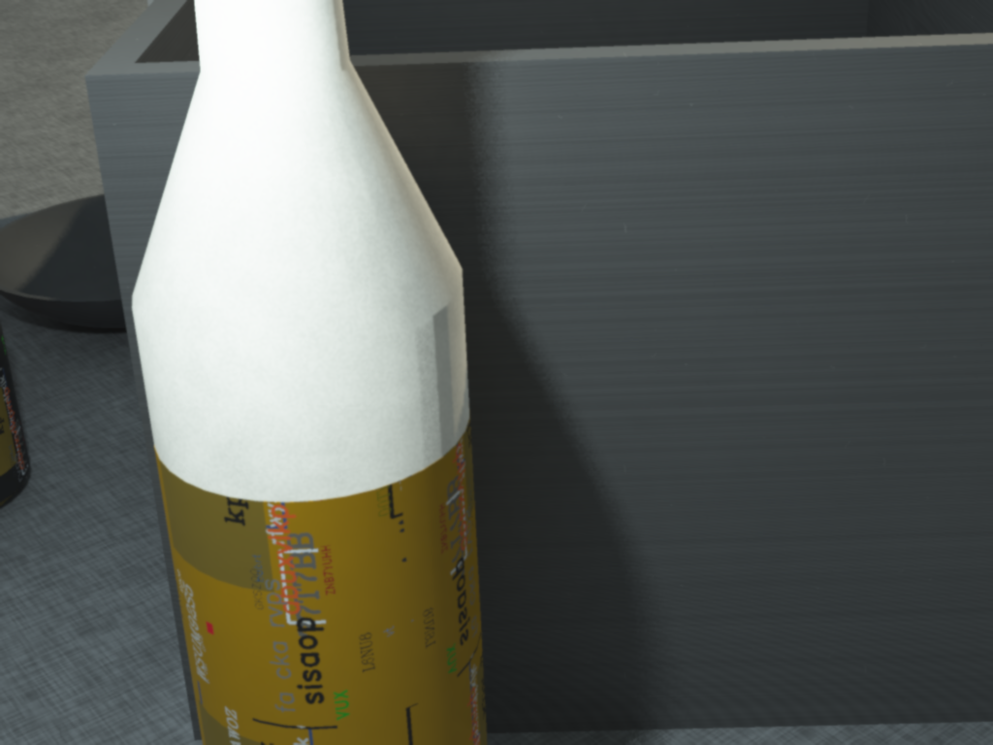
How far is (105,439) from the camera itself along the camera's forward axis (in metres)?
0.67

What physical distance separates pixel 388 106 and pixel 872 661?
0.23 metres

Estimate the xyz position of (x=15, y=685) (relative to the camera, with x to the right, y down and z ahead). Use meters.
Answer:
(-0.166, 0.108, 0.515)

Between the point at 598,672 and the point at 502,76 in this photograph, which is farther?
the point at 598,672

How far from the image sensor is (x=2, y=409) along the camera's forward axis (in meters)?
0.61

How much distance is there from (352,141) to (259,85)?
0.074 ft

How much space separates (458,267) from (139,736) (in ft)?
0.75

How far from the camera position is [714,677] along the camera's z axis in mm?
473

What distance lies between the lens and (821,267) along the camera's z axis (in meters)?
0.41

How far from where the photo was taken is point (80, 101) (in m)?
1.15

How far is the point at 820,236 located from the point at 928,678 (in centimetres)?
15.7

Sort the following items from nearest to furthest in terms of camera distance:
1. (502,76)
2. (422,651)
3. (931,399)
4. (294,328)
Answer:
(294,328) < (422,651) < (502,76) < (931,399)

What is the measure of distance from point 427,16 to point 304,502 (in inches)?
19.21

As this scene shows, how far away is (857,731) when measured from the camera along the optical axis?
0.48 m

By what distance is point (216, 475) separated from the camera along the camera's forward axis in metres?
0.33

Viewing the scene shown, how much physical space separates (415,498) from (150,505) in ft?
1.00

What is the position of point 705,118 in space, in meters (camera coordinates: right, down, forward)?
(0.054, -0.066, 0.390)

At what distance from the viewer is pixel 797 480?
0.44 m

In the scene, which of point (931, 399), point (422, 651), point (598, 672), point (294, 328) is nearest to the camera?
point (294, 328)

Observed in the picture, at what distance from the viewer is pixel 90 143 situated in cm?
105.7

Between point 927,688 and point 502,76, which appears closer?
point 502,76

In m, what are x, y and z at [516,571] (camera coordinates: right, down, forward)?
(0.006, 0.061, 0.455)

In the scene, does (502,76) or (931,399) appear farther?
(931,399)
